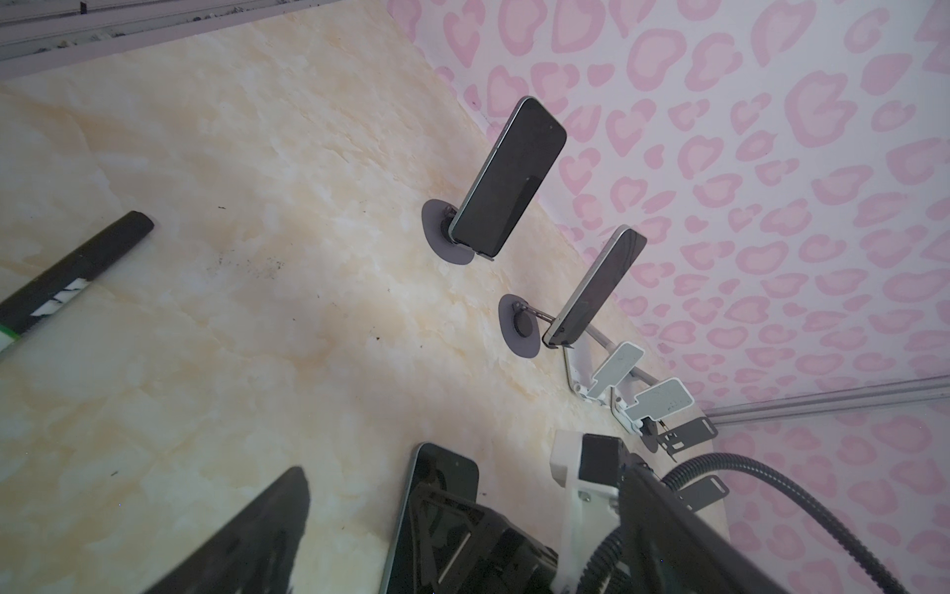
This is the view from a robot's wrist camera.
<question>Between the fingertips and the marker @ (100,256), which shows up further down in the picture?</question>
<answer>In the picture, the fingertips appear further down.</answer>
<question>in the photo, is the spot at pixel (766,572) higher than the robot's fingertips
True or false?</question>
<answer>False.</answer>
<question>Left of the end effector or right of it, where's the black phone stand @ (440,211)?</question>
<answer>Left, that's it.</answer>
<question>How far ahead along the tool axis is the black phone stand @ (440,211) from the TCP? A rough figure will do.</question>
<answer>35cm more.</answer>
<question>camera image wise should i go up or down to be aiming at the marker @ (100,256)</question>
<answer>Up, in the camera frame.</answer>
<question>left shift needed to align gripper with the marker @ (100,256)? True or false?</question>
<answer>true</answer>
